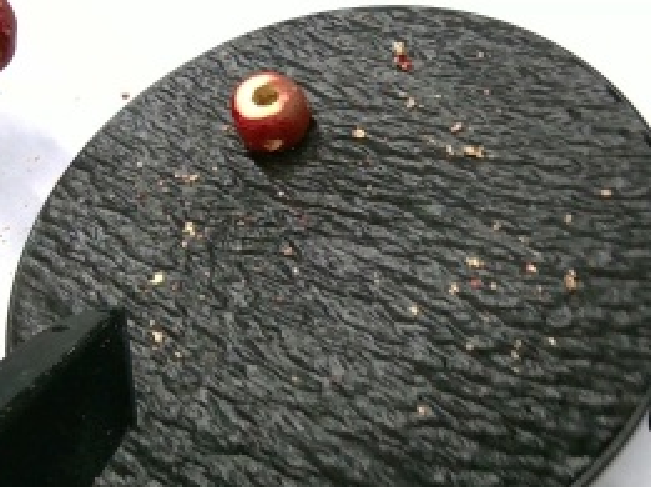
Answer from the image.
Which direction, right or left, would a robot push the plate at 397,290 to get it to the small round red fruit at 270,103? Left
To reach the small round red fruit at 270,103, which vertical direction in the picture must the plate at 397,290 travel? Up
The gripper's maximum opening is 1cm. Is the small round red fruit at 270,103 too wide to go between the fingers? Reply YES or NO. YES
